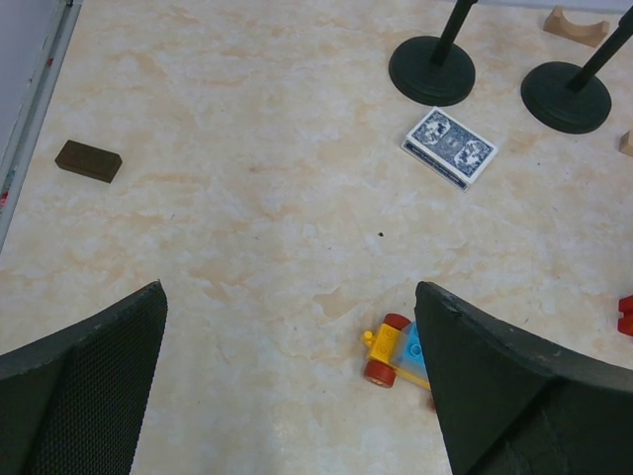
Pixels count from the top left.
How far must you still advance to be level with the small dark block at (87, 160) in centimeters? Just the number. 26.6
On which side, left or right, of the fingers is the small dark block at (87, 160)? left
